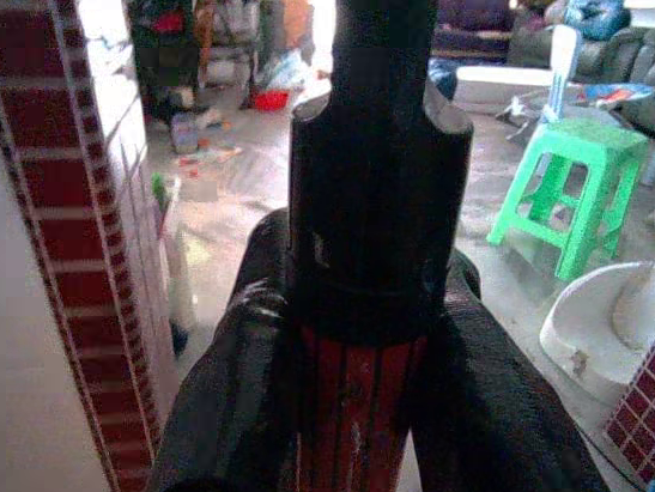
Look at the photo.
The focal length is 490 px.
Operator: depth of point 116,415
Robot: 19.9 inches, roughly.
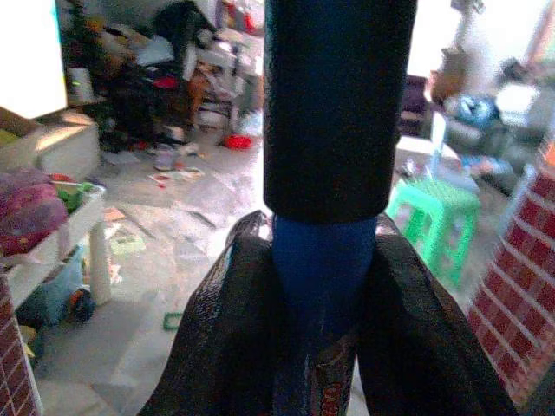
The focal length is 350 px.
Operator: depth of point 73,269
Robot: 44.2 inches, roughly.
